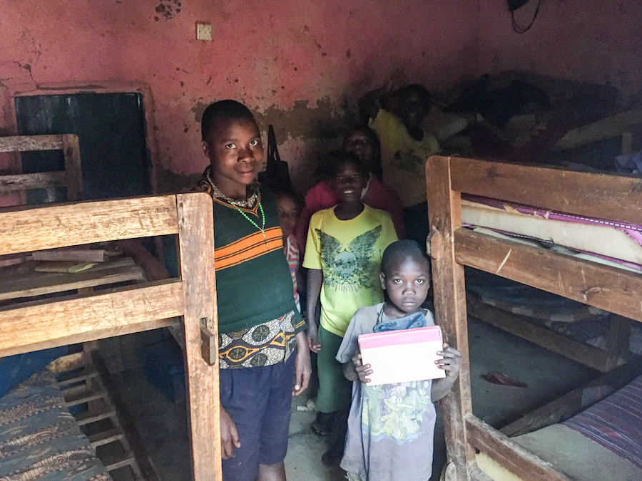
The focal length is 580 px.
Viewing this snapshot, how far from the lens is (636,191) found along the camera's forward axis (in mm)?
1367

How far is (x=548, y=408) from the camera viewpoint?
270 cm

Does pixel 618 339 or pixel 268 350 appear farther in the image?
pixel 618 339

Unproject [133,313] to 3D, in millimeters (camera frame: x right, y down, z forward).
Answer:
(-472, 184, 1453)

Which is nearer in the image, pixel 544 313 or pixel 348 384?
pixel 348 384

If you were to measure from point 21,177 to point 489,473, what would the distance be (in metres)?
2.66

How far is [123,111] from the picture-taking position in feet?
12.5

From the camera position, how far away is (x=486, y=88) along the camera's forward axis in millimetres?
5006

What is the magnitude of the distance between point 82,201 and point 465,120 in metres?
3.58

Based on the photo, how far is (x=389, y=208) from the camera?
10.1 feet

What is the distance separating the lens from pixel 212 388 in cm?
158

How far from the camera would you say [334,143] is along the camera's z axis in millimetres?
4711

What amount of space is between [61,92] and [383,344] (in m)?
2.79

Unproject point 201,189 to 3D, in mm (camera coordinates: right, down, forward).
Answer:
(-393, -169, 1906)

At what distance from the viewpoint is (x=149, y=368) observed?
3.75 meters

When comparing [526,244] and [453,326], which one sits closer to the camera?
[526,244]

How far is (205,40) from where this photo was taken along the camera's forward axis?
4026 millimetres

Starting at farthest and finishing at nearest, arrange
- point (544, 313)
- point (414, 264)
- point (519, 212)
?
point (544, 313), point (414, 264), point (519, 212)

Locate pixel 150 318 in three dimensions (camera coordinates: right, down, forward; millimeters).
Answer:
(-434, 197, 1469)

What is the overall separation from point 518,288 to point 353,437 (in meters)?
2.13

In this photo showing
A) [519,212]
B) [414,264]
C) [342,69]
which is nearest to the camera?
[519,212]

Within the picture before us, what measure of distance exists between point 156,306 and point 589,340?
2.80 metres

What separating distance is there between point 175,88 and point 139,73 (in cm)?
26
